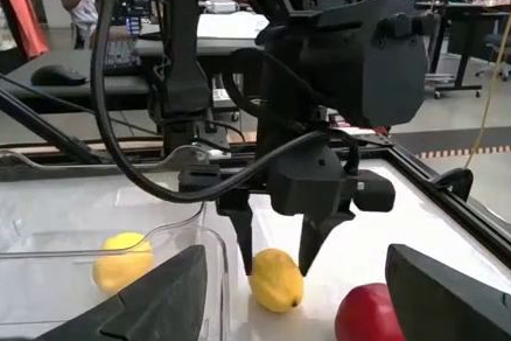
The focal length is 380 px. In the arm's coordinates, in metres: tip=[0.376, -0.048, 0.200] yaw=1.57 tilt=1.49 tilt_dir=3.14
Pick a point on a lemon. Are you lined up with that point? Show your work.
Lemon: at (277, 278)
Where the gripper would land if it went straight down: below the picture
Gap right in the picture ≈ 0.011 m
Gap up in the picture ≈ 0.203 m
Picture right, in the arm's axes = (cos(yaw), sin(yaw)) = (cos(1.57), sin(1.57)) = (0.001, 1.000)
Picture up, in the arm's axes = (-sin(yaw), cos(yaw)) = (-1.000, 0.001)
Move = gap right · picture right + gap up · picture up = 0.011 · (0.001, 1.000) + 0.203 · (-1.000, 0.001) = (-0.203, 0.011) m
Goal = tip + move = (0.376, -0.048) + (-0.203, 0.011) = (0.173, -0.037) m
Distance to move = √((-0.203)² + 0.011²) = 0.203 m
Lined up (within 0.02 m)? 0.203 ≥ 0.02, so no
